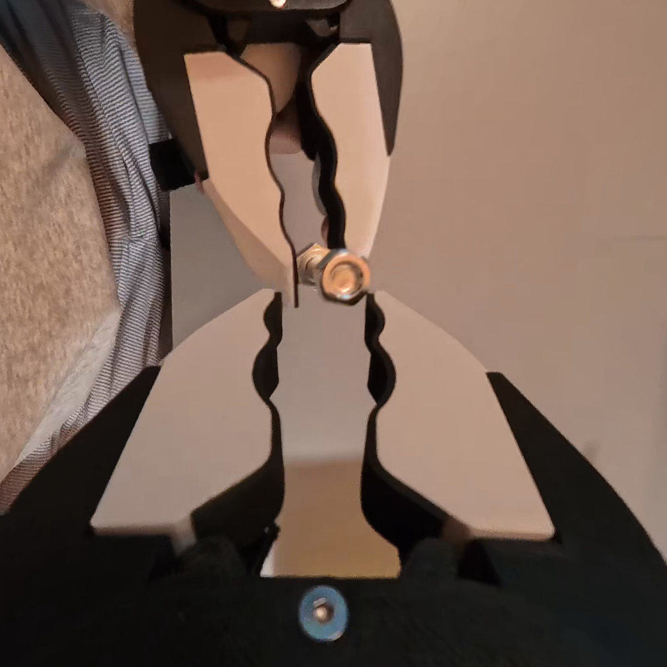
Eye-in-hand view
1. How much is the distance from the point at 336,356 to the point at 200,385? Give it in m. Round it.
About 0.25 metres
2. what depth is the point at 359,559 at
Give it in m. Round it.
About 0.38 metres
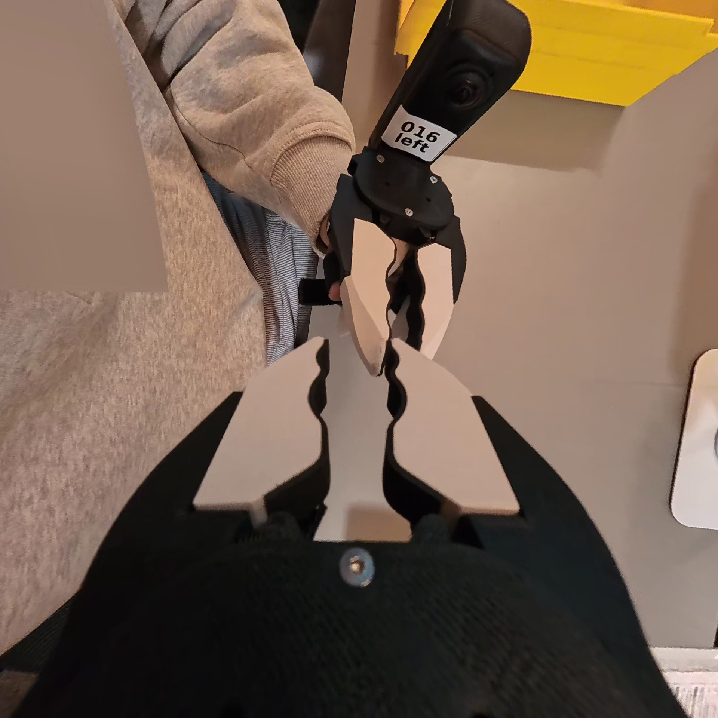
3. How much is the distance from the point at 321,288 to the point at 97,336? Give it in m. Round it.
About 0.17 metres
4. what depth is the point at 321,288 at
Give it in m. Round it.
About 0.22 metres
